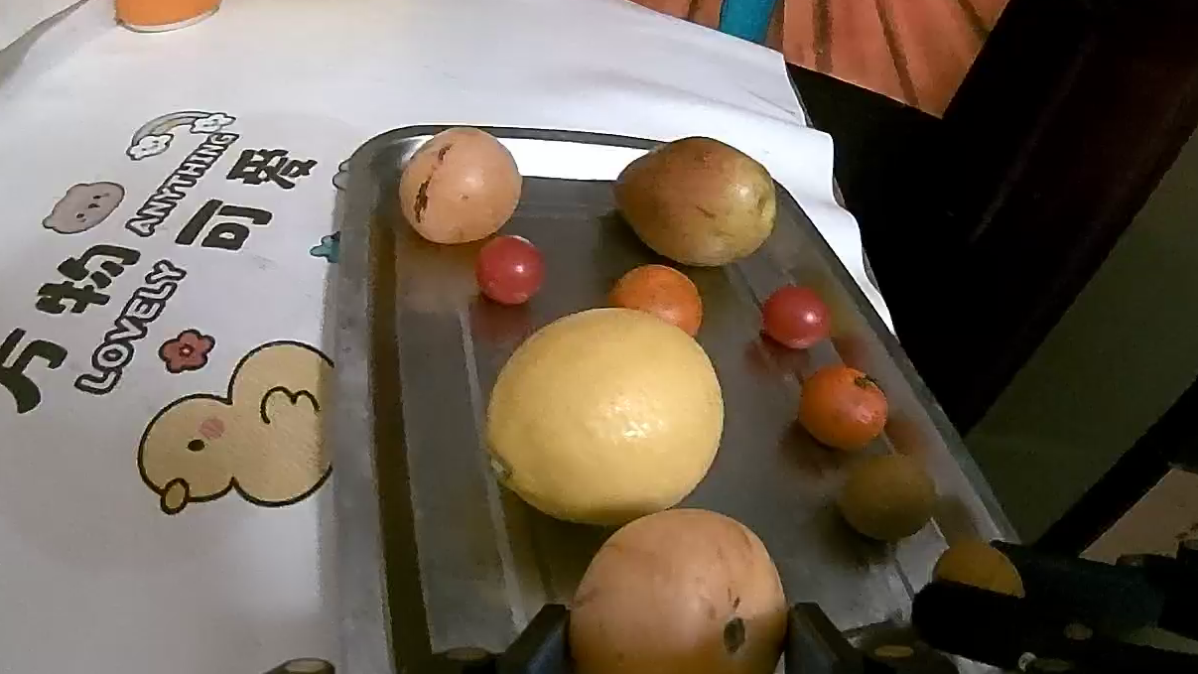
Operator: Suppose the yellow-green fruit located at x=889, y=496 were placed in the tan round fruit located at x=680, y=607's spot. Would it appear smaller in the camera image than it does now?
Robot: no
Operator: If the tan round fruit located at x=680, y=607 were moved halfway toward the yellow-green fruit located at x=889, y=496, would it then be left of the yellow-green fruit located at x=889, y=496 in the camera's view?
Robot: yes
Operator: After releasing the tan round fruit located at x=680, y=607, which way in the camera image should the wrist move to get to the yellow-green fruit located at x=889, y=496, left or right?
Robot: right
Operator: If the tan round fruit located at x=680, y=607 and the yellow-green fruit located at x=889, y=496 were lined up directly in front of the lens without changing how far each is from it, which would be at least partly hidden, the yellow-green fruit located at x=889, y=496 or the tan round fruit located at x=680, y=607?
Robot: the yellow-green fruit
